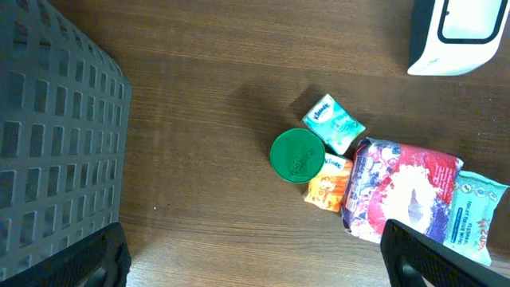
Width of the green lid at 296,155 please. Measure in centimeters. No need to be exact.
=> 6 cm.
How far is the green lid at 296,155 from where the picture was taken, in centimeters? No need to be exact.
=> 31 cm.
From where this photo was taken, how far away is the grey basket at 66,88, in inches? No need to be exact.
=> 10 in.
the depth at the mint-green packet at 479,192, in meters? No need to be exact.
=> 0.34 m.
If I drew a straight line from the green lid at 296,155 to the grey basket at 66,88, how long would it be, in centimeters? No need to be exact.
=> 25 cm.
